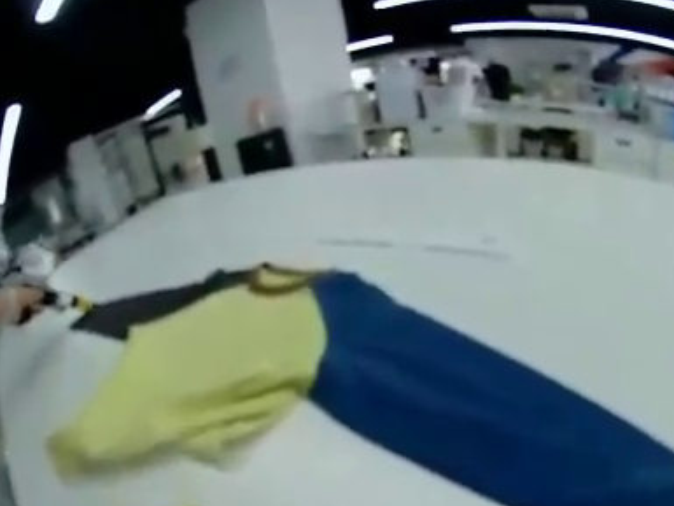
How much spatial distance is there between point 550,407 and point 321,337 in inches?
8.50

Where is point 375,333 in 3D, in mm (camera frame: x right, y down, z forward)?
(36, 75, 335)

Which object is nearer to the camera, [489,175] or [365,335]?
[365,335]

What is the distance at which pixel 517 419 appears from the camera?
8.21 inches

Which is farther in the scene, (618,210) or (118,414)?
(618,210)

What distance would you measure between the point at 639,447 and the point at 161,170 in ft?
22.591

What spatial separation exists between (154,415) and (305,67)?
3.153 meters

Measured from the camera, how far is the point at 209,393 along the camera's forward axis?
28.6 centimetres

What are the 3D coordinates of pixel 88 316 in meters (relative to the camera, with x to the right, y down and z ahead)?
(-0.517, 0.088, 0.628)

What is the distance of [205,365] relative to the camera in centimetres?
34.9

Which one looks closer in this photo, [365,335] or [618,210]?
[365,335]

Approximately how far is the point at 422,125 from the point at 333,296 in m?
2.223

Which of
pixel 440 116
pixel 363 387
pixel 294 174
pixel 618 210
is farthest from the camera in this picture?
pixel 440 116

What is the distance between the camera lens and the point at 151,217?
1445 millimetres

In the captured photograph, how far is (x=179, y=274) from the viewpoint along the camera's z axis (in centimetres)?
65.1

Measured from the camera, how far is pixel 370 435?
0.231 m

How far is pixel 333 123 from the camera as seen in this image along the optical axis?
280.5 centimetres

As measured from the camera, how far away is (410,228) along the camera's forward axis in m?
0.562

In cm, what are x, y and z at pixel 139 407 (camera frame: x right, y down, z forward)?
(-19.4, 13.0, 29.1)

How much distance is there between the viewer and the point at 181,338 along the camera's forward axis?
413mm

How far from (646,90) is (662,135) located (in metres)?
3.765

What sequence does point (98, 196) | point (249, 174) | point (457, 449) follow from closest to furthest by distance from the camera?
1. point (457, 449)
2. point (249, 174)
3. point (98, 196)

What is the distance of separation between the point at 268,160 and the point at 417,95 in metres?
1.192
